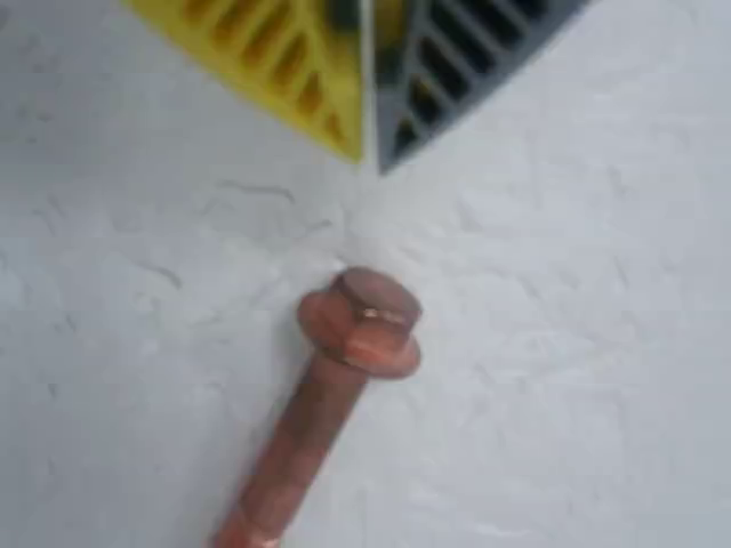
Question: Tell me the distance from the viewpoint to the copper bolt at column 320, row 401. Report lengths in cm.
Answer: 14 cm

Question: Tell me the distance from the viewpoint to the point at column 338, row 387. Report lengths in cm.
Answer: 14 cm

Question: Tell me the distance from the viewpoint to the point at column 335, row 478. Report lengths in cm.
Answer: 16 cm

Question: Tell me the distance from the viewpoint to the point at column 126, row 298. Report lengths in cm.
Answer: 16 cm

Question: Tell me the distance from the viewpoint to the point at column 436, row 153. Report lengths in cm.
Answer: 15 cm

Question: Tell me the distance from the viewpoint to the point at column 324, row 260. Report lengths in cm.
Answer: 15 cm

